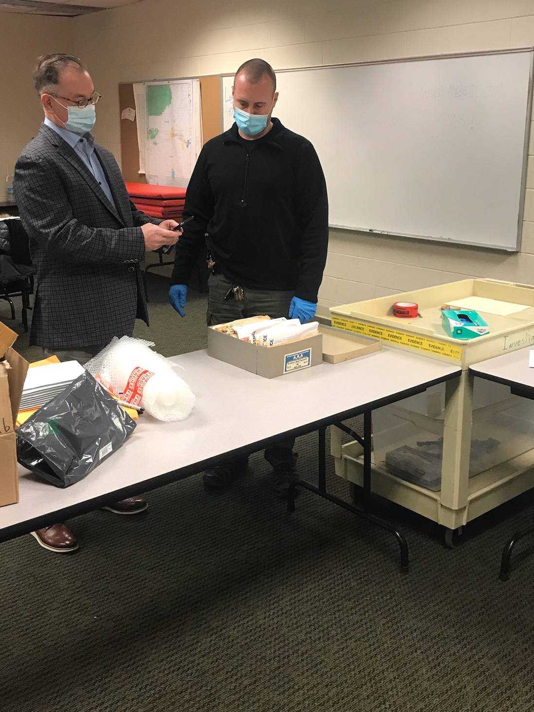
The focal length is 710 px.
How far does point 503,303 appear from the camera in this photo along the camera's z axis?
2.90 meters

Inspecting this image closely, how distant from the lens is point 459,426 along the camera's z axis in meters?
2.25

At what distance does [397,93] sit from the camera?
4.33 meters

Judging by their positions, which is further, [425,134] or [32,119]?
[32,119]

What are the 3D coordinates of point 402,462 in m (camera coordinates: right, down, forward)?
(0.48, 0.38, 2.57)

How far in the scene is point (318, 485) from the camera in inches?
113

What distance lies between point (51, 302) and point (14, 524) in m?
1.03

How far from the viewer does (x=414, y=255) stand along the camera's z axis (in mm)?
4526

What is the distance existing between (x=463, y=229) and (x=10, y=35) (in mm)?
5141

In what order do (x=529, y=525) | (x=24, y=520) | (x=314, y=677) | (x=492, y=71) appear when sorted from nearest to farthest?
(x=24, y=520)
(x=314, y=677)
(x=529, y=525)
(x=492, y=71)

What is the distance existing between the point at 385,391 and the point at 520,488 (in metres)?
0.95

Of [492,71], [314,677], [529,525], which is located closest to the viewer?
[314,677]

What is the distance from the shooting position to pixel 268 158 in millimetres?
2502

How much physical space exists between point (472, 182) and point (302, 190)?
1.92 metres

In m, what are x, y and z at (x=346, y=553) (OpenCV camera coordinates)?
(0.27, 0.66, 2.44)

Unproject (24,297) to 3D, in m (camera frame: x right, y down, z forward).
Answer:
(-1.75, -0.42, 5.05)

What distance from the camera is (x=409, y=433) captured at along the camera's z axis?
9.15 ft

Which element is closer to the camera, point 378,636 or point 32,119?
point 378,636

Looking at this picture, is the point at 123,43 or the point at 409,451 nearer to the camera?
the point at 409,451

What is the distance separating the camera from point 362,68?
448 cm

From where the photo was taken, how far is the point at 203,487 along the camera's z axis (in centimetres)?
289

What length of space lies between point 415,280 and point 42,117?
4.69m

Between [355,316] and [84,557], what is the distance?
124cm
